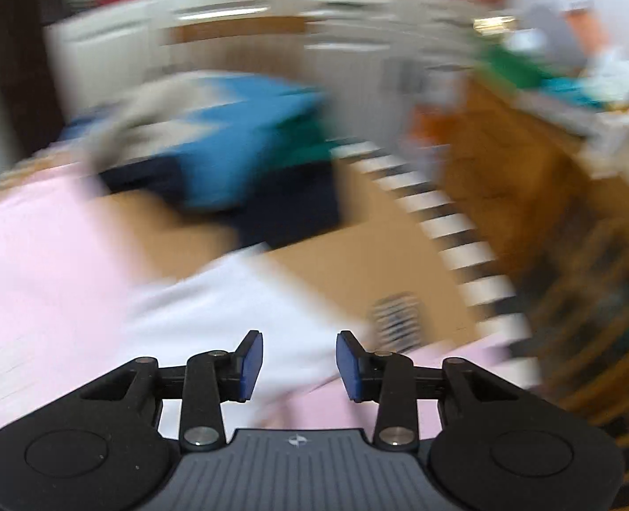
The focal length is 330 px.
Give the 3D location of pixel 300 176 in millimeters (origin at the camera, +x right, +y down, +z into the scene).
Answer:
(-14, -78, 324)

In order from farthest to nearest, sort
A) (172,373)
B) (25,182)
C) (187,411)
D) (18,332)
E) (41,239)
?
1. (25,182)
2. (41,239)
3. (18,332)
4. (172,373)
5. (187,411)

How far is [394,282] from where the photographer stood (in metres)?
0.284

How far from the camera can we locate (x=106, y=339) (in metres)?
0.224

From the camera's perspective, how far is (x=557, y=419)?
0.051 meters

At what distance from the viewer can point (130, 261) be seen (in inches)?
11.37

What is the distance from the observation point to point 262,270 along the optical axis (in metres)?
0.287

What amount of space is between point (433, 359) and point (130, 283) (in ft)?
0.873

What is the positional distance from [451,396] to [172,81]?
1.693 ft

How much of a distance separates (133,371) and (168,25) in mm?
1192

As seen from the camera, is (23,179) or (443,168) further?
(443,168)

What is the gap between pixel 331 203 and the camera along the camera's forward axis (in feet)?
1.079

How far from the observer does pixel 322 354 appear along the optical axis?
0.229 meters

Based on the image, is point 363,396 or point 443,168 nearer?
point 363,396

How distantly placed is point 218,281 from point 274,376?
0.323 feet

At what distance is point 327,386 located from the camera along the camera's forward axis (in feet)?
0.659

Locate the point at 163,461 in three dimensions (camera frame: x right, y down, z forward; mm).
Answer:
(-26, 35, 44)

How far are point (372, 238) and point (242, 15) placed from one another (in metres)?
0.954

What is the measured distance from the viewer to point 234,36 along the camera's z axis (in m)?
0.854

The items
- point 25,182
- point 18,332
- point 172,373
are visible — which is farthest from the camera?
point 25,182

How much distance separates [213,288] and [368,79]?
3.519 feet

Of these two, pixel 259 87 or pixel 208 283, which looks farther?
pixel 259 87

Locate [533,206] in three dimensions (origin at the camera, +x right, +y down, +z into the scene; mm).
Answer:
(443, -101, 556)
